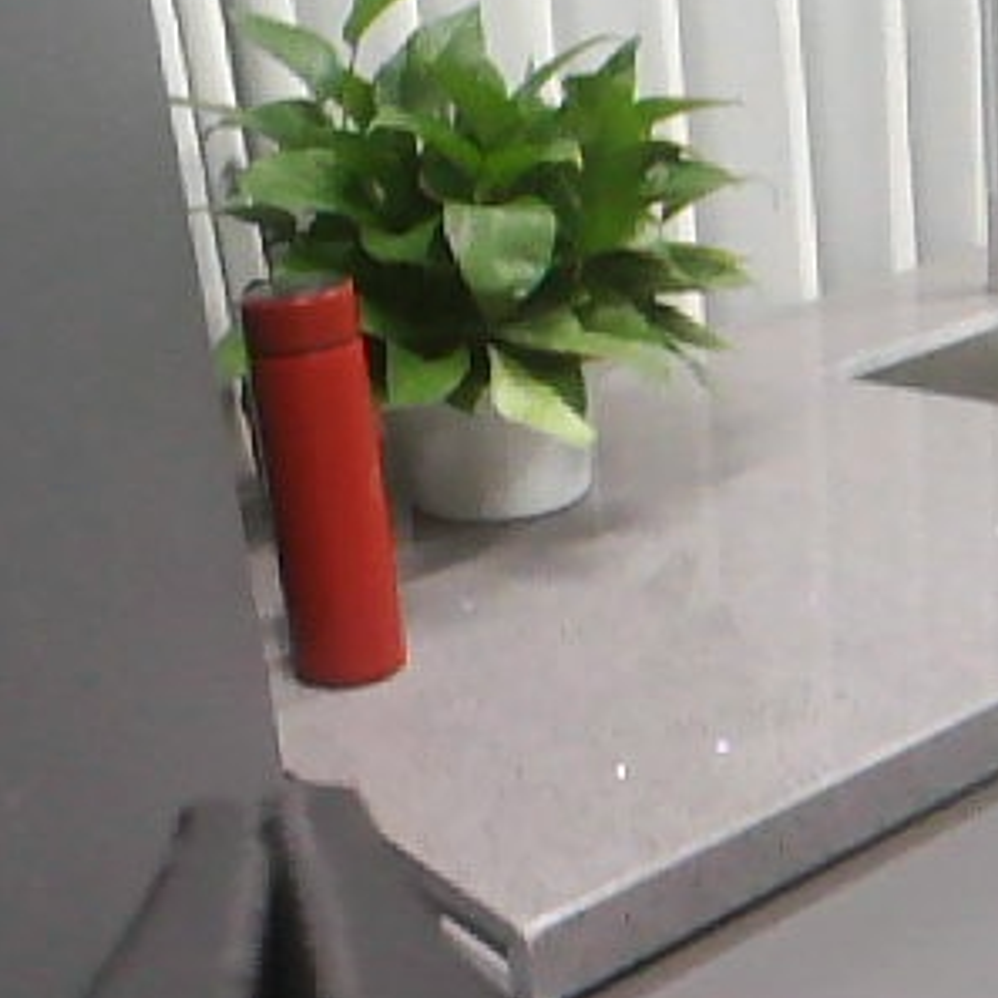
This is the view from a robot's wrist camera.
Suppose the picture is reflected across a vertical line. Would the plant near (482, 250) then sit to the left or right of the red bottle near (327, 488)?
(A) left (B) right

(A) left

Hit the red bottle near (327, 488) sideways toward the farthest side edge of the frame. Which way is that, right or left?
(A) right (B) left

(A) right

